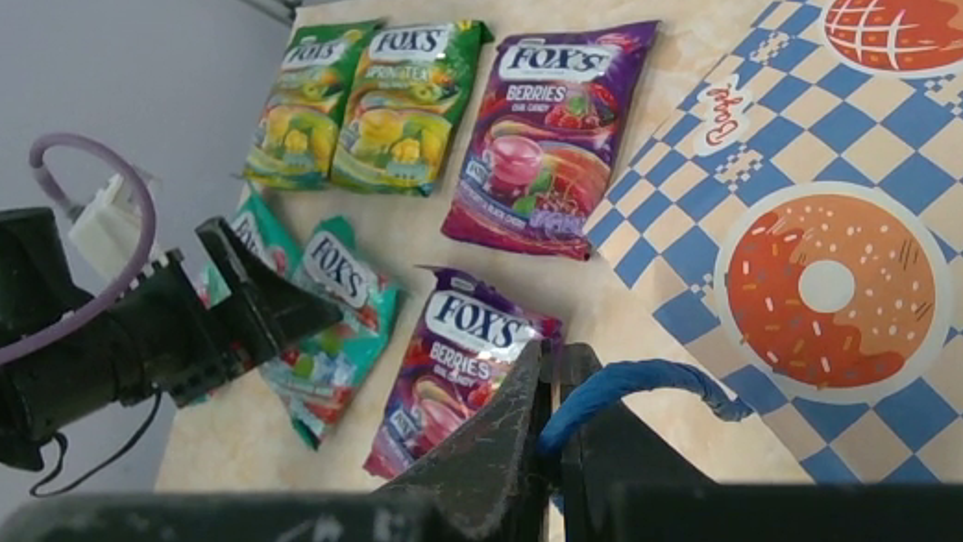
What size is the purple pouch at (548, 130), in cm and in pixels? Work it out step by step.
Actual size: about 15.3 cm
Endpoints: (512, 250), (578, 34)
Size in the image = sqrt((578 - 512)^2 + (250 - 34)^2) = 226 px
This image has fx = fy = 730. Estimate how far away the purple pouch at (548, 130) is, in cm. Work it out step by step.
Depth = focal length * actual size / size in the image = 730 * 15.3 / 226 = 49.4 cm
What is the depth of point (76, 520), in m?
0.03
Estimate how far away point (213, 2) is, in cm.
74.9
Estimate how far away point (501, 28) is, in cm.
56.8
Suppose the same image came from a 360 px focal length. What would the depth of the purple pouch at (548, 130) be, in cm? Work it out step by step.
Depth = focal length * actual size / size in the image = 360 * 15.3 / 226 = 24.4 cm
